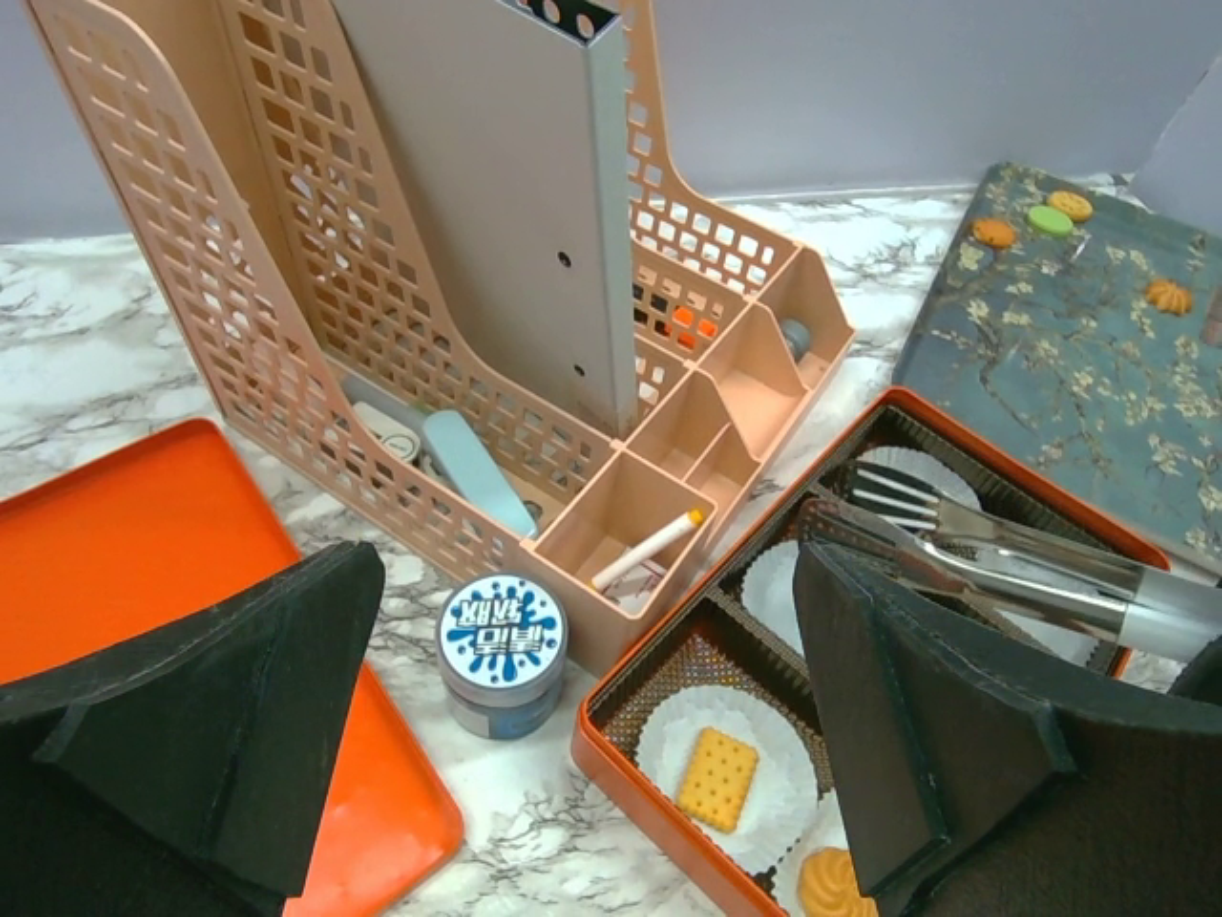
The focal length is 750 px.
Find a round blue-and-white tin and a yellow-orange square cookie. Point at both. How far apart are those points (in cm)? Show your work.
Round blue-and-white tin: at (503, 629), depth ≈ 36.3 cm
Yellow-orange square cookie: at (722, 763), depth ≈ 39.0 cm
Gap across the image ≈ 13.4 cm
Depth gap = 39.0 - 36.3 = 2.7 cm
Distance = sqrt(gap across the image^2 + depth gap^2) = sqrt(13.4^2 + 2.7^2) = 13.7 cm
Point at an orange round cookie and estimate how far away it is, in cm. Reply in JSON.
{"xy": [821, 887], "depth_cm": 35.7}
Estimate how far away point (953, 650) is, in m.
0.089
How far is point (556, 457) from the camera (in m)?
0.462
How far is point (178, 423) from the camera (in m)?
0.492
